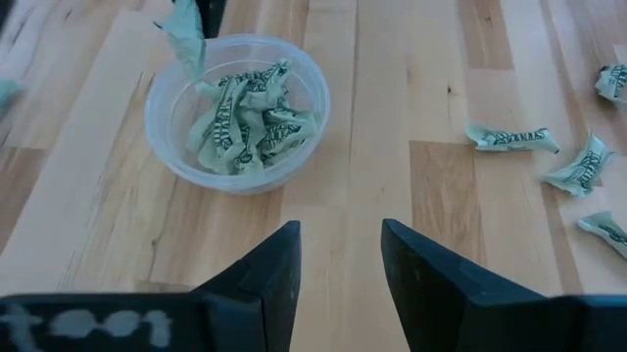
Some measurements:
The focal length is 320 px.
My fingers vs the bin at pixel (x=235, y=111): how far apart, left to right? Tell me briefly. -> 2.3 inches left, roughly.
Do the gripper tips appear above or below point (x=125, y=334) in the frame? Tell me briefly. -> In the frame, the gripper tips are above point (x=125, y=334).
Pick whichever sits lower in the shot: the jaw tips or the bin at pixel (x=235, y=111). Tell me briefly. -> In the shot, the jaw tips appear lower than the bin at pixel (x=235, y=111).
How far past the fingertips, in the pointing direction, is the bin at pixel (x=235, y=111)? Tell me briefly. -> Approximately 3.6 inches.
